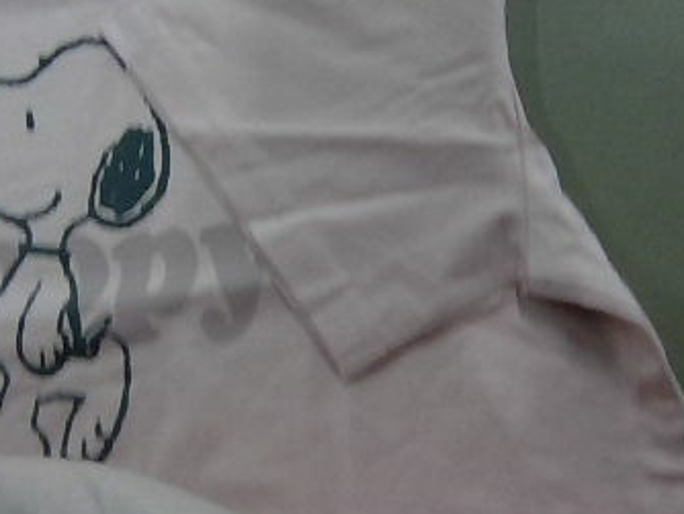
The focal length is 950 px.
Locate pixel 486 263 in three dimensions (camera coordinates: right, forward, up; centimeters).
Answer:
(5.0, 32.7, -0.2)

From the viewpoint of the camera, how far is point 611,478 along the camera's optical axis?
31.0 centimetres

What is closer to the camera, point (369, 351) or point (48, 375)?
point (369, 351)

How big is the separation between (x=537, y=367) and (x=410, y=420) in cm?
4.8

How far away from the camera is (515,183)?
325mm

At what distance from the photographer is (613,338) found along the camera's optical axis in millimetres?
313

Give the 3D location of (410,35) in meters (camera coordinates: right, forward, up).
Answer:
(0.025, 0.340, 0.080)

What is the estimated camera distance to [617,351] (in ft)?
1.023

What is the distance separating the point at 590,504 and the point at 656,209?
9.8 centimetres

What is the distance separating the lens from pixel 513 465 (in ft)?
1.049

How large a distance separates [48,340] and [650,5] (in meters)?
0.258

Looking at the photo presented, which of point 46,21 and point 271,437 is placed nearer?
point 271,437

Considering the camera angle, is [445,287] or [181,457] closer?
[445,287]

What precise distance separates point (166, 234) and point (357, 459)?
0.112 meters

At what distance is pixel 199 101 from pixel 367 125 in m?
0.070

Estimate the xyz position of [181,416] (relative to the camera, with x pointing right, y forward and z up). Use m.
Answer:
(-0.060, 0.358, -0.060)

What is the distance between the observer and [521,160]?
12.80 inches

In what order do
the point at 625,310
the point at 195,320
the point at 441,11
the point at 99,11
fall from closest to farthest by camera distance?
the point at 625,310 → the point at 441,11 → the point at 195,320 → the point at 99,11

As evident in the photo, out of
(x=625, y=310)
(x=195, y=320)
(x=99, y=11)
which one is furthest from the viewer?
(x=99, y=11)

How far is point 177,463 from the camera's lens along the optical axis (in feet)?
1.172

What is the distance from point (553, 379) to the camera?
317 millimetres

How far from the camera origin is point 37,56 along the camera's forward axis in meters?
0.390

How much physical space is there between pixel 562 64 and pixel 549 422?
4.78 inches
